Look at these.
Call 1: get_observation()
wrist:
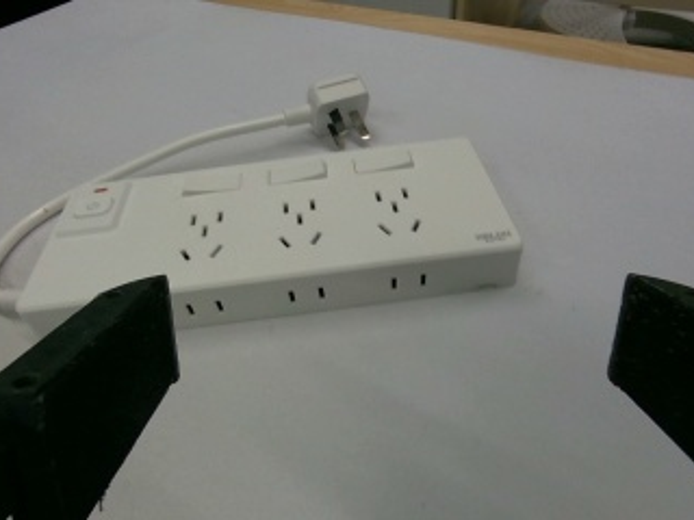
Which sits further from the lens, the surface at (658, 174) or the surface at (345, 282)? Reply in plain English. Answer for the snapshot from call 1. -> Of the pair the surface at (345, 282) and the surface at (658, 174), the one farther out is the surface at (658, 174).
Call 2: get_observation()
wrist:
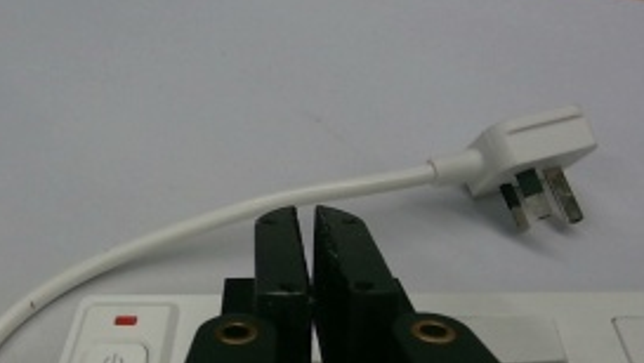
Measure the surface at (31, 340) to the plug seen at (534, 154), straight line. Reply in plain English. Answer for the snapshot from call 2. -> A straight line from the surface at (31, 340) to the plug seen at (534, 154) would be 17.9 cm long.
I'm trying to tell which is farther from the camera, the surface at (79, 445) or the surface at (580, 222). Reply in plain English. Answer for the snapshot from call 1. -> Between the surface at (580, 222) and the surface at (79, 445), the one that lies farther from the camera is the surface at (580, 222).
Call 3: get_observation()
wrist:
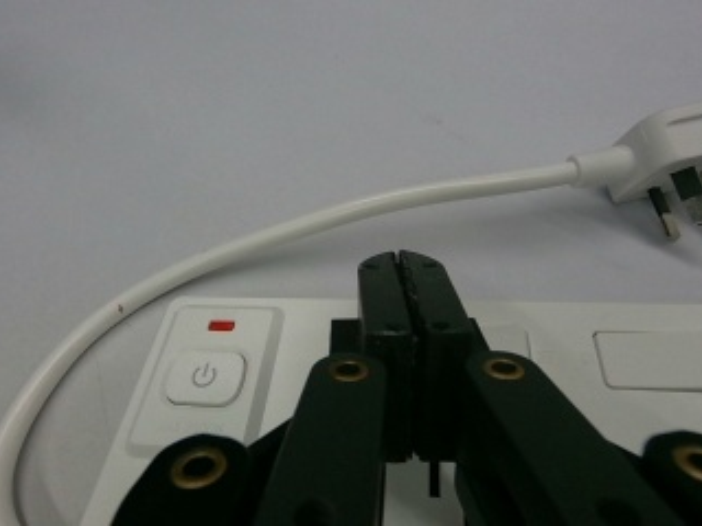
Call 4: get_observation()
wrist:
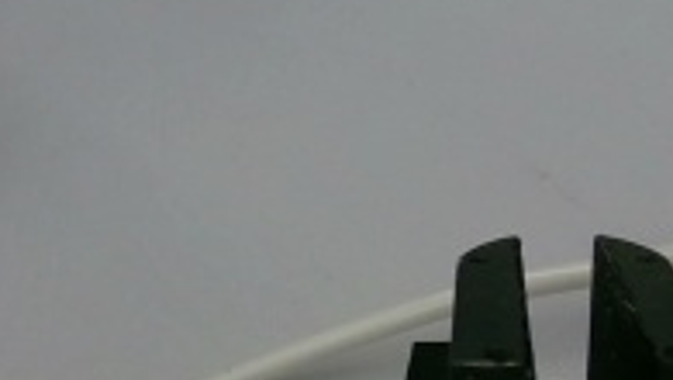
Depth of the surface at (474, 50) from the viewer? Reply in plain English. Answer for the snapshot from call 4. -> The estimated depth of the surface at (474, 50) from the camera is 30.1 cm.
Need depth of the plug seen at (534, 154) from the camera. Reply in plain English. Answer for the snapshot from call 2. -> The plug seen at (534, 154) is at a depth of 17.5 cm.
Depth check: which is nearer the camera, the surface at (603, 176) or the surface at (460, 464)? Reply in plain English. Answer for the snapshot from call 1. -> From the camera's viewpoint, the closer of the surface at (603, 176) and the surface at (460, 464) is the surface at (460, 464).
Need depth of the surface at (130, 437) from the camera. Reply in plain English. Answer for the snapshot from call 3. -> The range from the camera to the surface at (130, 437) is 10.3 cm.
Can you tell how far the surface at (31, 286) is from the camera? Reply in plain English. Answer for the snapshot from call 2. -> The surface at (31, 286) has a depth from the camera of 17.8 cm.
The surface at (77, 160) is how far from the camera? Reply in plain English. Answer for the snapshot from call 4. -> From the lens, the surface at (77, 160) is about 30.6 cm away.
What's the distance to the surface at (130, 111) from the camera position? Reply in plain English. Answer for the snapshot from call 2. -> The surface at (130, 111) sits 25.1 cm from the camera.
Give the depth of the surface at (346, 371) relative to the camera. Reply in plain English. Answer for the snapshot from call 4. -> The camera sees the surface at (346, 371) at a depth of 19.2 cm.
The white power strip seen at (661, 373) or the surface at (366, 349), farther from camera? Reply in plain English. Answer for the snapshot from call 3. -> Out of the white power strip seen at (661, 373) and the surface at (366, 349), the one further from the camera is the white power strip seen at (661, 373).
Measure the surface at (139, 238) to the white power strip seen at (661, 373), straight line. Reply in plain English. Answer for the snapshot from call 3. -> The surface at (139, 238) and the white power strip seen at (661, 373) sit about 16.8 cm from each other.
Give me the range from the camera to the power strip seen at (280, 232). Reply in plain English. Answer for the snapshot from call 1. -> The distance from the camera to the power strip seen at (280, 232) is 20.9 cm.
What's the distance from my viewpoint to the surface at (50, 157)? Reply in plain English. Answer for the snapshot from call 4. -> From the lens, the surface at (50, 157) is about 31.4 cm away.
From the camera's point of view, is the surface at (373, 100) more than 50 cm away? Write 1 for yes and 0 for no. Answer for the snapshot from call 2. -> 0
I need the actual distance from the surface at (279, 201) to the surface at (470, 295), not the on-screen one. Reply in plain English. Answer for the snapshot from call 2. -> The vector from the surface at (279, 201) to the surface at (470, 295) has a length of 6.9 cm.
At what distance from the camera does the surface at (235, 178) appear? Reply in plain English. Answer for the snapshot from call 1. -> The image puts the surface at (235, 178) at a depth of 24.0 cm.
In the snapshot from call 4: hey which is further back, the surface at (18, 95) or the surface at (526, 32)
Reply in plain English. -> Of the surface at (18, 95) and the surface at (526, 32), the one sitting further away is the surface at (18, 95).
